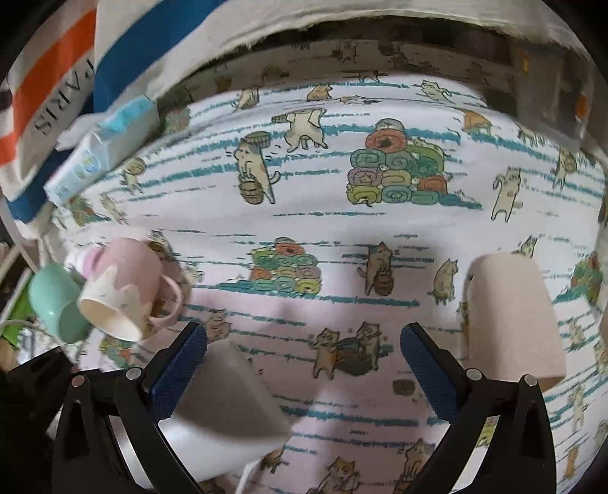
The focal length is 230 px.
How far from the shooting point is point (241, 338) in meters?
0.20

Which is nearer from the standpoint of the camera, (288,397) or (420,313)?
(288,397)

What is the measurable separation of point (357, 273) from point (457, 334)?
4.29 inches

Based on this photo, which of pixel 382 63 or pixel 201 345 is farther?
pixel 382 63

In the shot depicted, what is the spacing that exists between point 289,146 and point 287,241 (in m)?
0.09

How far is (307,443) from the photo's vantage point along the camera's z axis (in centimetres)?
12.3

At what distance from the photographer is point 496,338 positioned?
10.4cm

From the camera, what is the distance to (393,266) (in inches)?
7.83

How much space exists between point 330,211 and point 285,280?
0.292 ft

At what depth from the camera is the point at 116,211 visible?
0.21 m

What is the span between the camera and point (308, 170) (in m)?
0.15

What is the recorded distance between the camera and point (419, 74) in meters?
0.17

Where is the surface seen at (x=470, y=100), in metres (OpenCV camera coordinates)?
(0.161, -0.151, 0.143)

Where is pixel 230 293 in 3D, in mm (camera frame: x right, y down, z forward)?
(-77, 39, 234)

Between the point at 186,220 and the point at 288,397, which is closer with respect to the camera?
the point at 288,397

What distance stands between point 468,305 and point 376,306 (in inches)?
3.47

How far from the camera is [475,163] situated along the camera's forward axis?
0.12 m

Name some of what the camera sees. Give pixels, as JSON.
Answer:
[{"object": "beige cup", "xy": [513, 315]}, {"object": "tissue pack", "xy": [103, 152]}, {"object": "mint cup", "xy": [57, 304]}]
